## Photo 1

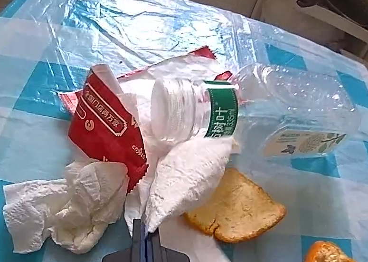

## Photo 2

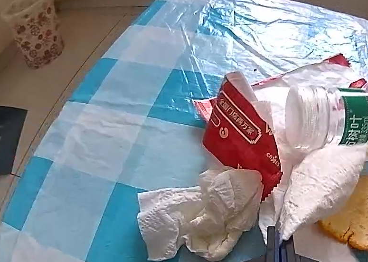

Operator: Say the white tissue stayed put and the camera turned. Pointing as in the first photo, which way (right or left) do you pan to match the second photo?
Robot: left
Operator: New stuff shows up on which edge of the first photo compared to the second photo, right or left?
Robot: right
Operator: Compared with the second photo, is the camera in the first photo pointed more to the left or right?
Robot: right
